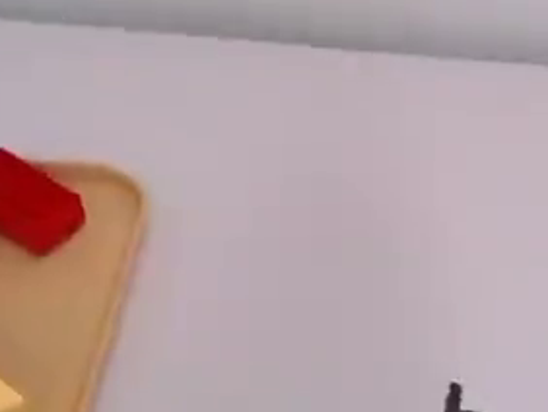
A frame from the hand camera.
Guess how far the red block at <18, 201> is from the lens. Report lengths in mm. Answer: approximately 398 mm
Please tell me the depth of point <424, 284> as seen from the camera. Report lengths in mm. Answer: approximately 395 mm
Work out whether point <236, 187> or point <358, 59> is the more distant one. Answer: point <358, 59>
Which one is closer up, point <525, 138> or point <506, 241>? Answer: point <506, 241>
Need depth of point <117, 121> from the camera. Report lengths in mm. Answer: approximately 488 mm
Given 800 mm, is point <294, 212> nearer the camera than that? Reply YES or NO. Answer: YES
